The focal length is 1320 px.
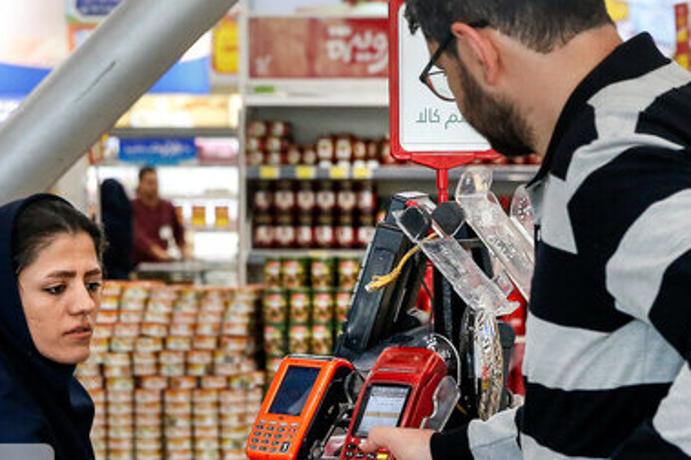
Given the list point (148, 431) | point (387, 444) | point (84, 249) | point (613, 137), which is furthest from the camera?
point (148, 431)

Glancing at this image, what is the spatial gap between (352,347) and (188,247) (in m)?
10.2

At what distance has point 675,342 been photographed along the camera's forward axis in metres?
1.26

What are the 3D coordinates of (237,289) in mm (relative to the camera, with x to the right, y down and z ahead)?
(-414, 229, 5110)

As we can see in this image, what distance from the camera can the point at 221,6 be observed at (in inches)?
102

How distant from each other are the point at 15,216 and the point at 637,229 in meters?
1.27

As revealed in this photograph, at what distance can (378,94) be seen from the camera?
22.8ft

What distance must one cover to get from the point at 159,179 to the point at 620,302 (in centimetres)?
1145

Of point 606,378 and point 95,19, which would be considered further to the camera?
point 95,19

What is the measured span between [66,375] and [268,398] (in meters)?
0.61

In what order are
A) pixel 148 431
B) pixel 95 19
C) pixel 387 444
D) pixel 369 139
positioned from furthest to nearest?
pixel 95 19
pixel 369 139
pixel 148 431
pixel 387 444

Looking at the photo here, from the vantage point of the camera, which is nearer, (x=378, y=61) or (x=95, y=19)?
(x=378, y=61)

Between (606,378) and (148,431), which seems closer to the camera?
(606,378)

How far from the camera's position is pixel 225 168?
41.7ft

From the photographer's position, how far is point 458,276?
6.01ft

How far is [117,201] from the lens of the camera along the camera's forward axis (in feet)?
31.0

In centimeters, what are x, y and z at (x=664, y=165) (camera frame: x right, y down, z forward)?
(31, -6, 127)

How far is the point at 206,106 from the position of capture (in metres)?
12.0

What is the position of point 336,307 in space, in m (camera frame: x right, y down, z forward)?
(-0.03, 0.30, 5.08)

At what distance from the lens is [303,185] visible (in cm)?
707

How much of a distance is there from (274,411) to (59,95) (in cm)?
105

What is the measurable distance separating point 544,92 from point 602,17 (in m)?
0.10

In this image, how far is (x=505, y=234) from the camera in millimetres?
1854
